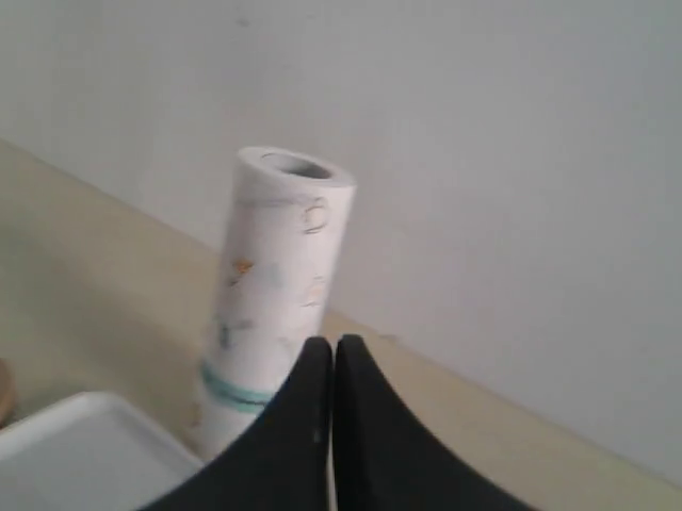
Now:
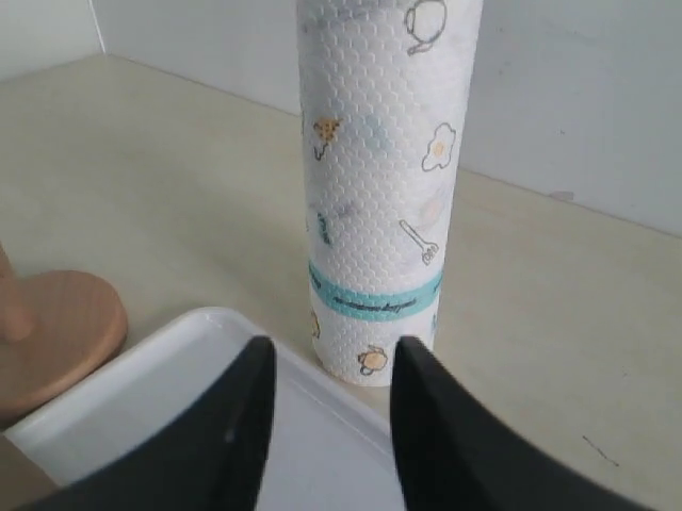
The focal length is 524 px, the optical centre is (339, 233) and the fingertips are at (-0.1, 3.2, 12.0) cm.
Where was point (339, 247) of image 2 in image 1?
[234, 351]
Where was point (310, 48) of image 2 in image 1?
[241, 215]
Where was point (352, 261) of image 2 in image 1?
[242, 363]
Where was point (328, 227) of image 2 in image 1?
[229, 335]
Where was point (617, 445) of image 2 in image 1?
out of view
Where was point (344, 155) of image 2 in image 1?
[251, 286]
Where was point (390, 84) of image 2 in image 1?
[289, 248]
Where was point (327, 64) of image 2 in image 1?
[252, 228]
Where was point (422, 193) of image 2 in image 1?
[299, 320]
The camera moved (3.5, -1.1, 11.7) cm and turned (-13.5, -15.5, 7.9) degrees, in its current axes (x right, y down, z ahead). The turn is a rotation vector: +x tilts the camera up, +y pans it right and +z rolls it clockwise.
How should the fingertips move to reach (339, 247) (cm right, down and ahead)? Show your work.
Same point in image 1: (234, 351)
Lens distortion: small
Without the rotation = (234, 351) rotated by (13.5, 15.5, -7.9) degrees = (386, 228)
Shift in x = 386 - 339 = 47 px
Pixels from centre = 386 - 339 = 47 px
Depth = (focal length * move right - pixels from centre * move ahead) / shift = (524 * 3.5 - 47 * 11.7) / 47 = (1834 - 549.9) / 47 = 1284.1 / 47 = 27.3 cm
Right of the camera = (x - centre x) * depth / focal length = (339 - 339) * 27.3 / 524 = 0.0 cm
Down from the camera = (y - centre y) * depth / focal length = (247 - 233) * 27.3 / 524 = 0.7 cm
Offset = (right, down, depth) - fingertips = (0.0, 0.7, 27.3) - (-0.1, 3.2, 12.0) = (0.1, -2.5, 15.3) cm
If I closed now, would that point be between the fingertips? no
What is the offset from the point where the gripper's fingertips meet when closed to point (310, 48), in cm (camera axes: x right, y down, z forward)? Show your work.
Same point in image 1: (241, 215)
Lens distortion: small
Without the rotation = (241, 215) rotated by (13.5, 15.5, -7.9) degrees = (373, 93)
Shift in x = 373 - 310 = 63 px
Pixels from centre = 373 - 339 = 34 px
Depth = (focal length * move right - pixels from centre * move ahead) / shift = (524 * 3.5 - 34 * 11.7) / 63 = (1834 - 397.8) / 63 = 1436.2 / 63 = 22.8 cm
Right of the camera = (x - centre x) * depth / focal length = (310 - 339) * 22.8 / 524 = -1.3 cm
Down from the camera = (y - centre y) * depth / focal length = (48 - 233) * 22.8 / 524 = -8.0 cm
Offset = (right, down, depth) - fingertips = (-1.3, -8.0, 22.8) - (-0.1, 3.2, 12.0) = (-1.2, -11.2, 10.8) cm
If I closed now, would that point be between the fingertips? no
